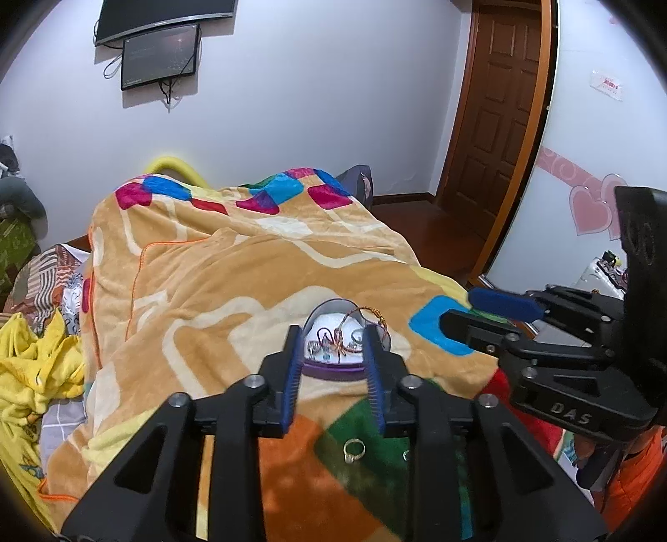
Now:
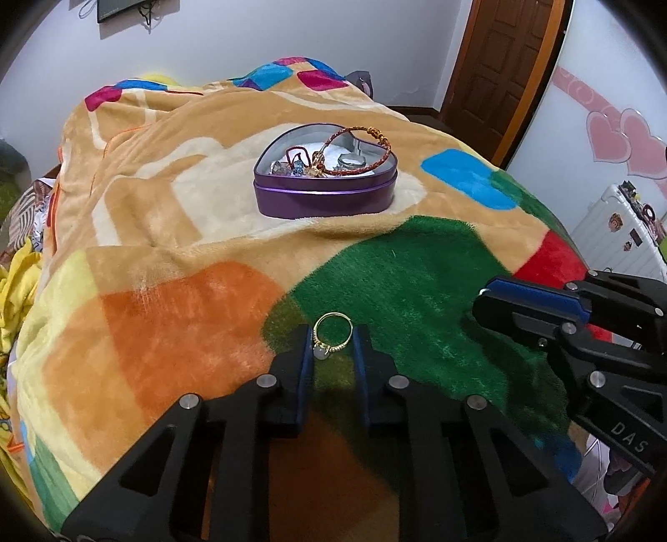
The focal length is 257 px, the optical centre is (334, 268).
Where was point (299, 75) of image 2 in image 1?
[309, 191]
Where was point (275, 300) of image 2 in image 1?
[319, 434]
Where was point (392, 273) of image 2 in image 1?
hidden
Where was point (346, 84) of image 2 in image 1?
[351, 200]
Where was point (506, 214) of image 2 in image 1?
[468, 358]
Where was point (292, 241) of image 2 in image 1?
[326, 399]
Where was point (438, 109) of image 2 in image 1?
[434, 193]
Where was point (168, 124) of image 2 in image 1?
[212, 275]
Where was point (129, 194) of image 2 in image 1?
[198, 346]
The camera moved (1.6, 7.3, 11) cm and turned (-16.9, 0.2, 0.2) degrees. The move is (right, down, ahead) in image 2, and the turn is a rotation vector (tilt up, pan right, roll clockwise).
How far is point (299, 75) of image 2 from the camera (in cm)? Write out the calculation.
Same point in image 1: (309, 191)
Lens distortion: too large to triangulate
Estimated depth ≈ 52.8 cm
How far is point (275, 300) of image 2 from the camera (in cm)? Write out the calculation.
Same point in image 1: (319, 434)
Lens distortion: too large to triangulate
Estimated depth ≈ 12.7 cm
